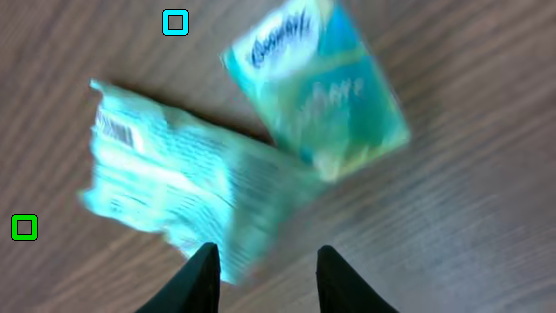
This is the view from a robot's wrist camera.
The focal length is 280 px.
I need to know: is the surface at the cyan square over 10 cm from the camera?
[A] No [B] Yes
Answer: B
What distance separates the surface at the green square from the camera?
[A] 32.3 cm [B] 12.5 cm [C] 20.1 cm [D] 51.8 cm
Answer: C
